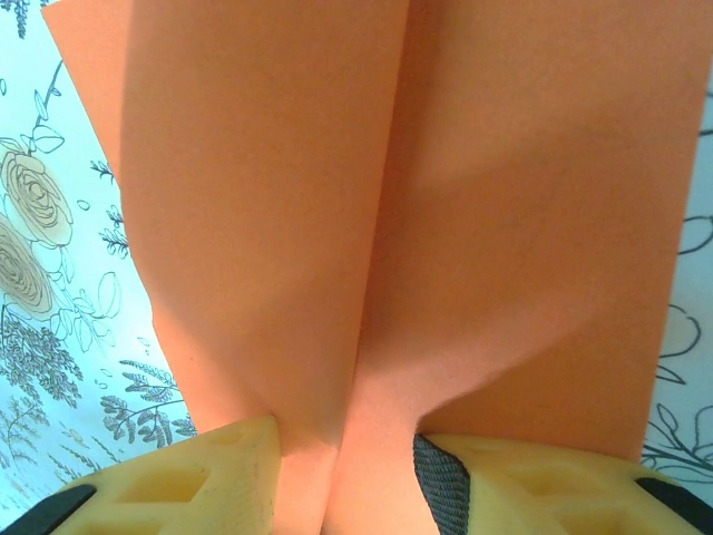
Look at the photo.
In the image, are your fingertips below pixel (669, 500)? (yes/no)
No
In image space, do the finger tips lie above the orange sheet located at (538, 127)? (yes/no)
No
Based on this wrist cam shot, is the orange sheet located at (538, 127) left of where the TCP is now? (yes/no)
No
